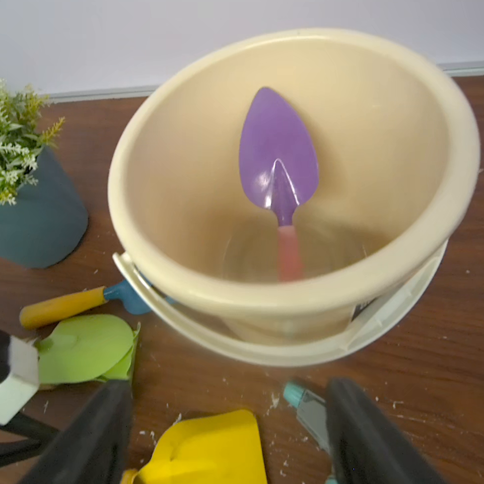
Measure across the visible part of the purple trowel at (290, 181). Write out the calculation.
Actual span ~ 6.6 cm
Edge pixels: (243, 190), (318, 177)
Apparent span = sqrt((318 - 243)**2 + (190 - 177)**2) = 76 px
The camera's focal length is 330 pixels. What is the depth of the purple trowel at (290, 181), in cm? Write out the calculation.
Depth = focal length * actual span / apparent span = 330 * 6.6 / 76 = 28.7 cm
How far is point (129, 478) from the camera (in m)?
0.273
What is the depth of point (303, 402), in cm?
27.9
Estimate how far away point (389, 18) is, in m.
0.448
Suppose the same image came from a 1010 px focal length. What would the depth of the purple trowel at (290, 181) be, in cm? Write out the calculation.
Depth = focal length * actual span / apparent span = 1010 * 6.6 / 76 = 87.7 cm
